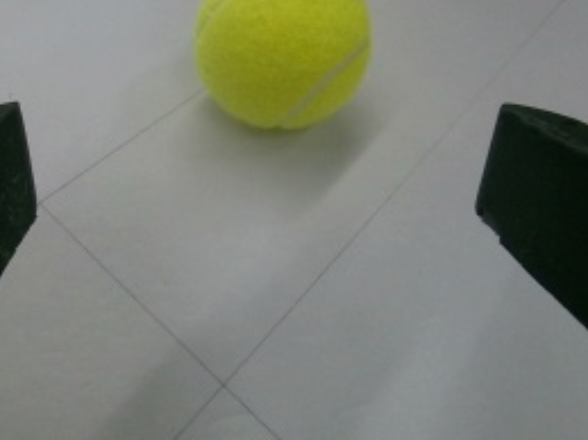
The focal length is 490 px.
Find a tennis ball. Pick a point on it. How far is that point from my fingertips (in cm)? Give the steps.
Where the fingertips would meet: pixel (246, 146), depth ≈ 10.8 cm
Tennis ball: pixel (282, 44), depth ≈ 15.9 cm
Forward = object depth - fingertip depth = 15.9 - 10.8 = 5.1 cm
Right of the fingertips ≈ 1.4 cm
Down from the fingertips ≈ -3.5 cm
Total distance = √(forward² + right² + down²) = √(5.1² + 1.4² + (-3.5)²) = 6.3 cm
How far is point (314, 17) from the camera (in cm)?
15.9
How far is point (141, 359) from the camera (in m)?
0.14
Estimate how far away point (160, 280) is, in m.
0.16
